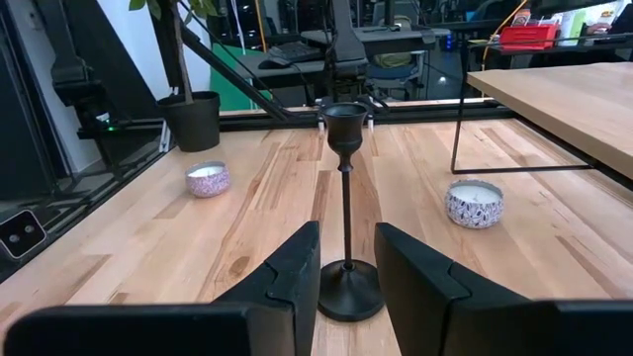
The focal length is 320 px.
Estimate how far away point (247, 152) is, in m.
0.62
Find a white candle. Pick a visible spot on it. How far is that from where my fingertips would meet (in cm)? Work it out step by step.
Where the fingertips would meet: pixel (354, 233), depth ≈ 10.9 cm
White candle: pixel (471, 193), depth ≈ 37.3 cm
Forward = object depth - fingertip depth = 37.3 - 10.9 = 26.4 cm
Right of the fingertips ≈ 16.2 cm
Down from the fingertips ≈ -0.2 cm
Total distance = sqrt(forward^2 + right^2 + down^2) = sqrt(26.4^2 + 16.2^2 + (-0.2)^2) = 31.0 cm
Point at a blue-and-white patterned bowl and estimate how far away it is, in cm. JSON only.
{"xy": [476, 212], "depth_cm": 34.6}
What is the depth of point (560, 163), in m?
0.49
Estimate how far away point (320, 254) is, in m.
0.34
